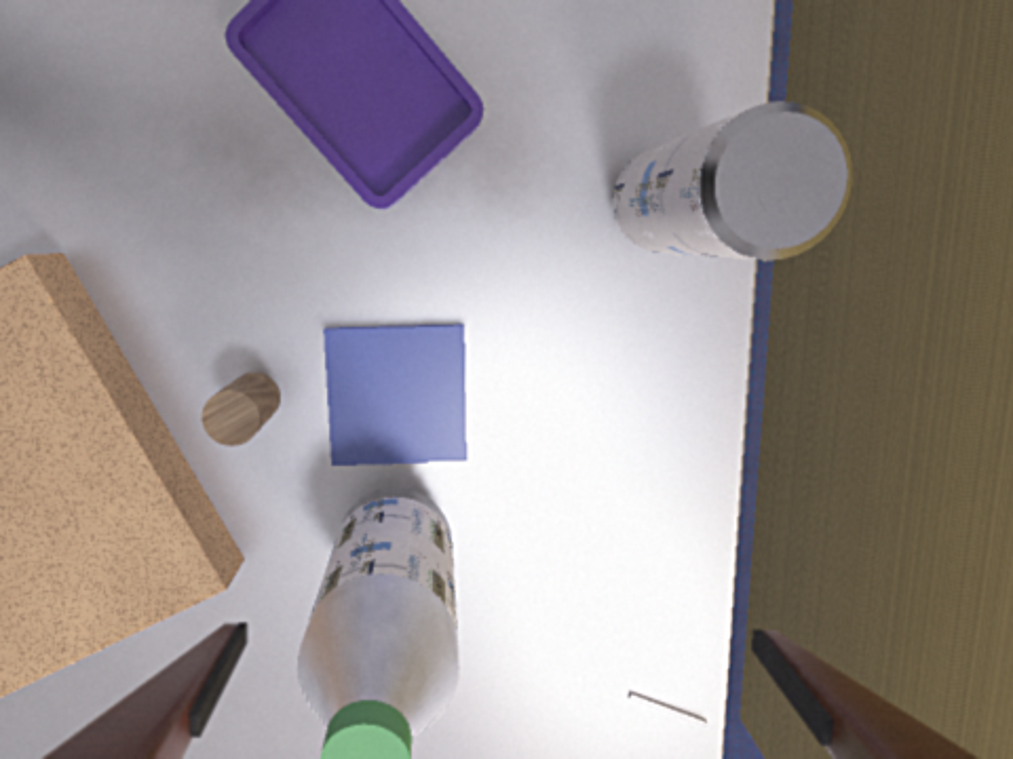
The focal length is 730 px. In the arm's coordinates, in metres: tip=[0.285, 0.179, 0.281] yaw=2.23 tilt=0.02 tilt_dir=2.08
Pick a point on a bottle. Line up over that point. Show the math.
Bottle: pixel (383, 629)
Spot straight below the gripper: (459, 379)
Offset right in the picture: about -0.032 m
Offset up in the picture: about -0.070 m
Picture right, in the arm's axes = (cos(yaw), sin(yaw)) = (cos(2.23), sin(2.23)) = (-0.612, 0.790)
Picture up, in the arm's axes = (-sin(yaw), cos(yaw)) = (-0.790, -0.612)
Move = offset right * picture right + offset up * picture up = -0.032 * (-0.612, 0.790) + (-0.070) * (-0.790, -0.612) = (0.075, 0.018) m
New position = tip + move = (0.285, 0.179) + (0.075, 0.018) = (0.360, 0.197) m
Length of the move = sqrt(0.075^2 + 0.018^2) = 0.077 m
Lined up already (within 0.02 m)? 0.077 >= 0.02, so no
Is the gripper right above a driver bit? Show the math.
Driver bit: pixel (667, 709)
Spot straight below the gripper: (459, 379)
Offset right in the picture: about 0.126 m
Offset up in the picture: about -0.199 m
Picture right, in the arm's axes = (cos(yaw), sin(yaw)) = (cos(2.23), sin(2.23)) = (-0.612, 0.790)
Picture up, in the arm's axes = (-sin(yaw), cos(yaw)) = (-0.790, -0.612)
Move = offset right * picture right + offset up * picture up = 0.126 * (-0.612, 0.790) + (-0.199) * (-0.790, -0.612) = (0.080, 0.221) m
New position = tip + move = (0.285, 0.179) + (0.080, 0.221) = (0.365, 0.400) m
Length of the move = sqrt(0.080^2 + 0.221^2) = 0.235 m
Lined up (within 0.02 m)? 0.235 >= 0.02, so no
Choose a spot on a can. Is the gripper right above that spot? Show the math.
Can: pixel (739, 186)
Spot straight below the gripper: (459, 379)
Offset right in the picture: about 0.090 m
Offset up in the picture: about 0.092 m
Picture right, in the arm's axes = (cos(yaw), sin(yaw)) = (cos(2.23), sin(2.23)) = (-0.612, 0.790)
Picture up, in the arm's axes = (-sin(yaw), cos(yaw)) = (-0.790, -0.612)
Move = offset right * picture right + offset up * picture up = 0.090 * (-0.612, 0.790) + 0.092 * (-0.790, -0.612) = (-0.128, 0.015) m
New position = tip + move = (0.285, 0.179) + (-0.128, 0.015) = (0.157, 0.194) m
Length of the move = sqrt((-0.128)^2 + 0.015^2) = 0.129 m
Lined up (within 0.02 m)? 0.129 >= 0.02, so no
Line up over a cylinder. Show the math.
Cylinder: pixel (241, 410)
Spot straight below the gripper: (459, 379)
Offset right in the picture: about -0.105 m
Offset up in the picture: about -0.008 m
Picture right, in the arm's axes = (cos(yaw), sin(yaw)) = (cos(2.23), sin(2.23)) = (-0.612, 0.790)
Picture up, in the arm's axes = (-sin(yaw), cos(yaw)) = (-0.790, -0.612)
Move = offset right * picture right + offset up * picture up = -0.105 * (-0.612, 0.790) + (-0.008) * (-0.790, -0.612) = (0.071, -0.078) m
New position = tip + move = (0.285, 0.179) + (0.071, -0.078) = (0.356, 0.101) m
Length of the move = sqrt(0.071^2 + (-0.078)^2) = 0.105 m
Lined up already (within 0.02 m)? 0.105 >= 0.02, so no
